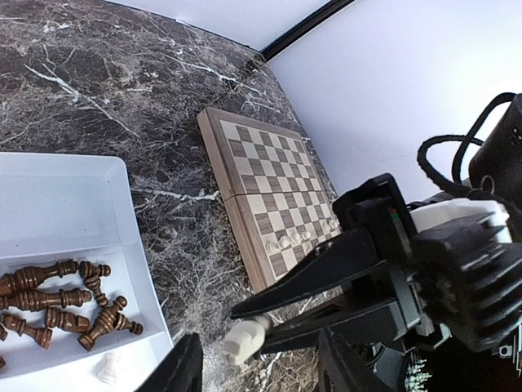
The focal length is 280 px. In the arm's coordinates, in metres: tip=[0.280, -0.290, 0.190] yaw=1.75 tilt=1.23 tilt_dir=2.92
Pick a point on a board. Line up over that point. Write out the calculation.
Board: at (272, 193)
Spot straight below the gripper: (260, 345)
Error right in the image ≈ 0.190 m
Error up in the image ≈ 0.249 m
Image right, in the arm's axes = (cos(yaw), sin(yaw)) = (cos(1.75), sin(1.75)) = (-0.178, 0.984)
Image up, in the arm's axes = (-sin(yaw), cos(yaw)) = (-0.984, -0.178)
Move = error right * image right + error up * image up = 0.190 * (-0.178, 0.984) + 0.249 * (-0.984, -0.178) = (-0.279, 0.143) m
Target = tip + move = (0.280, -0.290) + (-0.279, 0.143) = (0.001, -0.147) m
Length of the move = sqrt((-0.279)^2 + 0.143^2) = 0.314 m
Lined up already (within 0.02 m)? 0.314 >= 0.02, so no
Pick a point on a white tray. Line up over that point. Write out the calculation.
White tray: at (66, 204)
Spot straight below the gripper: (260, 345)
Error right in the image ≈ -0.068 m
Error up in the image ≈ 0.112 m
Image right, in the arm's axes = (cos(yaw), sin(yaw)) = (cos(1.75), sin(1.75)) = (-0.178, 0.984)
Image up, in the arm's axes = (-sin(yaw), cos(yaw)) = (-0.984, -0.178)
Move = error right * image right + error up * image up = -0.068 * (-0.178, 0.984) + 0.112 * (-0.984, -0.178) = (-0.098, -0.087) m
Target = tip + move = (0.280, -0.290) + (-0.098, -0.087) = (0.182, -0.377) m
Length of the move = sqrt((-0.098)^2 + (-0.087)^2) = 0.131 m
Lined up already (within 0.02 m)? 0.131 >= 0.02, so no
